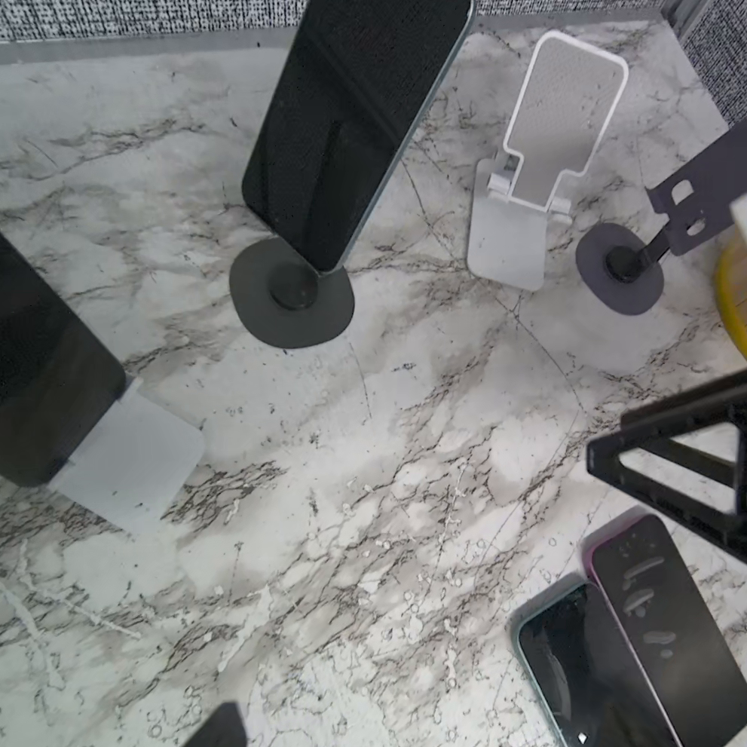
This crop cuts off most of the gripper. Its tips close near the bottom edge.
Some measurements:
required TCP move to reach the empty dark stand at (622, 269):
181 mm to the right, then 17 mm up, then 388 mm forward
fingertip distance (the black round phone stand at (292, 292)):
306 mm
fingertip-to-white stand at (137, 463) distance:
258 mm
